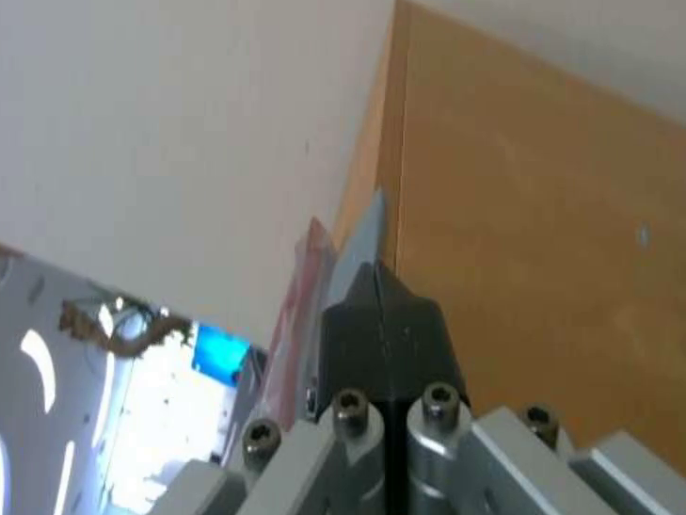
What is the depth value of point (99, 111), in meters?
0.490 m

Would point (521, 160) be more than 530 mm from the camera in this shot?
no

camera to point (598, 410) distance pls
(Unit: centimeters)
18.5 cm

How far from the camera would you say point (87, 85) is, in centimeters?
47.6 cm

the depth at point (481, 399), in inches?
6.9 in

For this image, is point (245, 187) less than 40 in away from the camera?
yes

